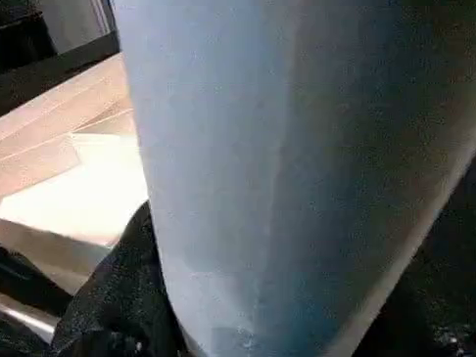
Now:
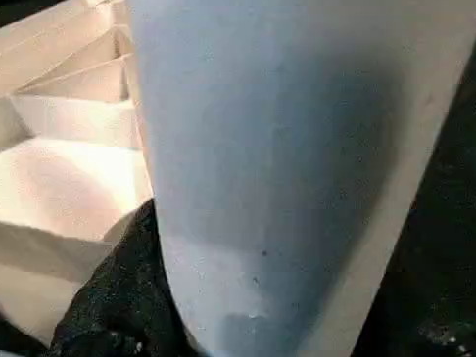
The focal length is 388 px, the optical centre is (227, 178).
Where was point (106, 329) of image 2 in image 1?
on the gripper
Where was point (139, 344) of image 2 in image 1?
on the gripper
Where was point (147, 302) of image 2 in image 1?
on the gripper
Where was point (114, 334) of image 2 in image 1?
on the gripper
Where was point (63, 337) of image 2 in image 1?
on the gripper
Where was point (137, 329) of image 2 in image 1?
on the gripper
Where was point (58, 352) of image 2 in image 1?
on the gripper
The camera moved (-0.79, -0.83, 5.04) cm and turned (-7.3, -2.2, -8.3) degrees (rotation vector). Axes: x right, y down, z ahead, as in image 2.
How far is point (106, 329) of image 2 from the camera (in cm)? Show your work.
In image 1: it moves with the camera, so can't triangulate
Depth by eye ≈ 6.4 cm
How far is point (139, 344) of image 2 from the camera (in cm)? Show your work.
In image 1: it moves with the camera, so can't triangulate
Depth by eye ≈ 6.4 cm
